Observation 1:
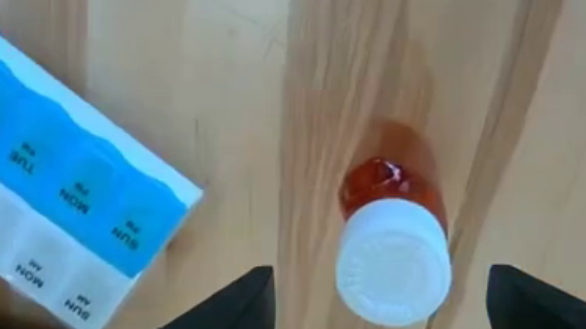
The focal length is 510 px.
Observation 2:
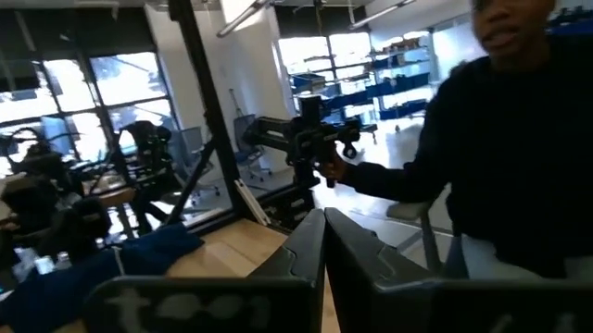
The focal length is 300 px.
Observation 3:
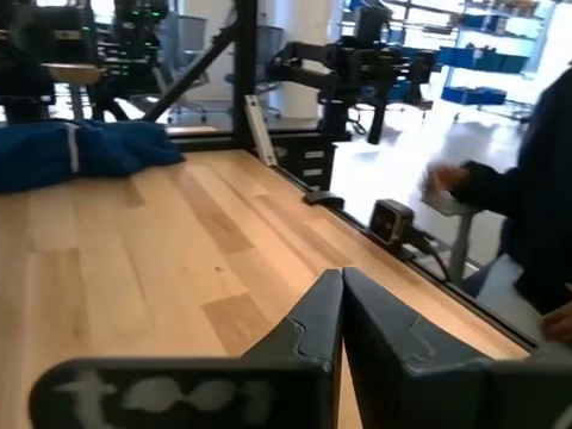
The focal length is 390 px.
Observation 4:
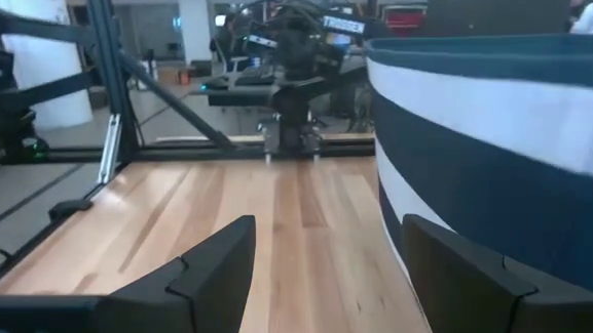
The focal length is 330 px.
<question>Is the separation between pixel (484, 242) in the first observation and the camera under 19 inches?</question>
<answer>yes</answer>
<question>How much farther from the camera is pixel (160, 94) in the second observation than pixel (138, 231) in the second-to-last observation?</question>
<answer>134.9 inches</answer>
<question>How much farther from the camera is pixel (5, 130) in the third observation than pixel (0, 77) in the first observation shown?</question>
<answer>12.5 inches</answer>
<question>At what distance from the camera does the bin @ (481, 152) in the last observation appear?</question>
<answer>about 6.6 inches</answer>
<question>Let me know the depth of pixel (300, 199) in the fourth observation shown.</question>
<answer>about 22.6 inches</answer>
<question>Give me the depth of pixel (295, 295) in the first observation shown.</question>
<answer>about 10.0 inches</answer>
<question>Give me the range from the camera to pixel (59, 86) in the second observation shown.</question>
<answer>about 131.5 inches</answer>
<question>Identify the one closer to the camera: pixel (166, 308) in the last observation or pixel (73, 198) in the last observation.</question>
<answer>pixel (166, 308) in the last observation</answer>
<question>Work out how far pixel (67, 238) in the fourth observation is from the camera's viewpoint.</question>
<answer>about 18.5 inches</answer>
